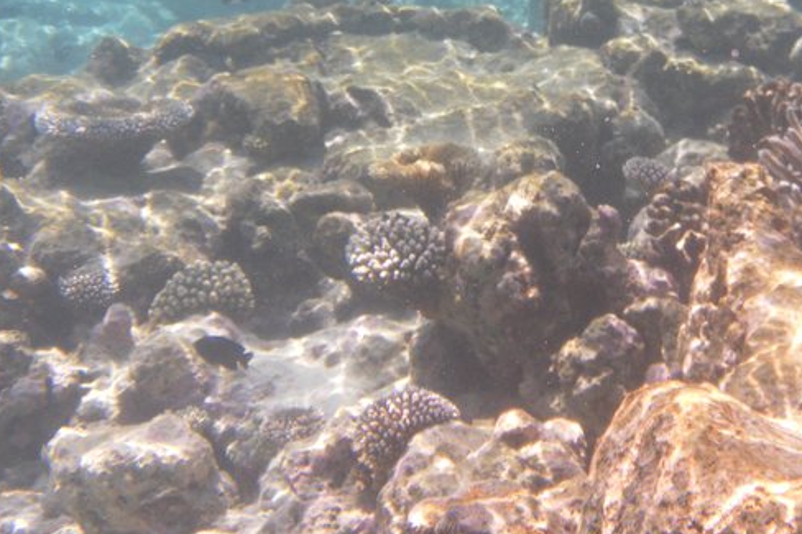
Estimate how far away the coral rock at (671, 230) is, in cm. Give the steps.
Edges: (684, 177), (680, 283)
True size ≈ 11.4 cm
Size in the image = √((684 - 680)² + (283 - 177)²) = 106 px
Focal length ≈ 1700 px
Distance = focal length · true size / size in the image = 1700 · 11.4 / 106 = 182.8 cm
